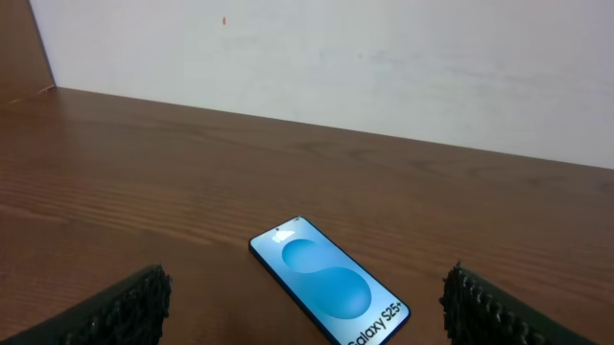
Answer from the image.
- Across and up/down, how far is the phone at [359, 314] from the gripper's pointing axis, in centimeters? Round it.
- 4 cm to the right and 15 cm down
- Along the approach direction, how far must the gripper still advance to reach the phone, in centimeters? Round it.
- ~11 cm
